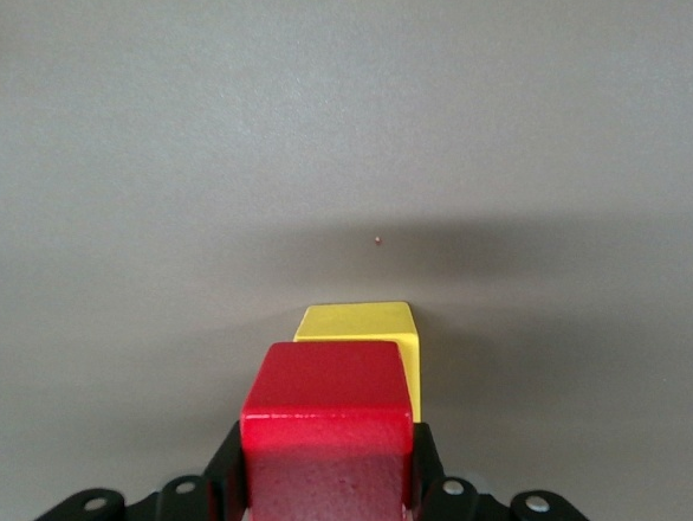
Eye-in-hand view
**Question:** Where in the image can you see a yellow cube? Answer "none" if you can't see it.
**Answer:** 361,327

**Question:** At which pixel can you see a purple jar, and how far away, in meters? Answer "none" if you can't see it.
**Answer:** none

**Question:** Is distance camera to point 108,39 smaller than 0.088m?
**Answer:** no

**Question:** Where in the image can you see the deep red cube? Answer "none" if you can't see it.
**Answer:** 325,410

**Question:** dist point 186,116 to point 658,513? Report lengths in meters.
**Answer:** around 0.315m

